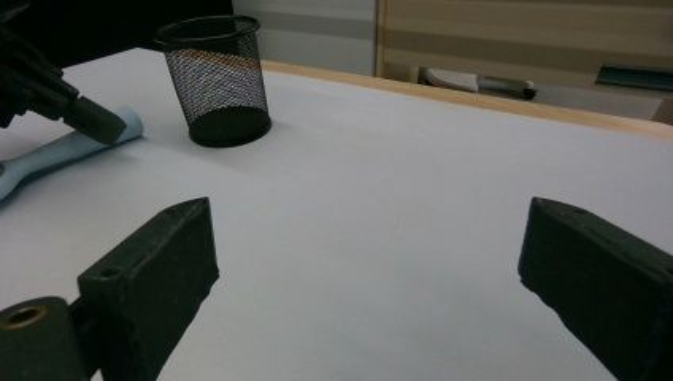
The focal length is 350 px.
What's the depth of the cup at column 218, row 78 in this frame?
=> roughly 28.7 cm
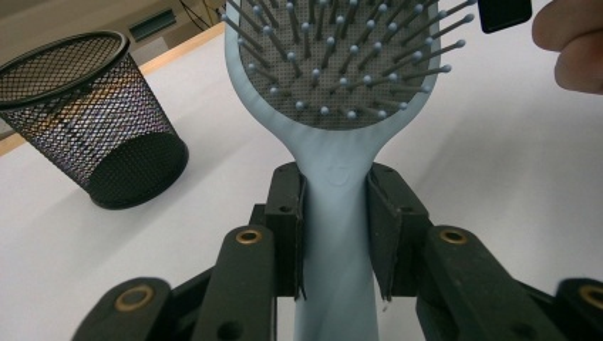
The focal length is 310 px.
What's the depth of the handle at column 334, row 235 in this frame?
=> roughly 8.8 cm
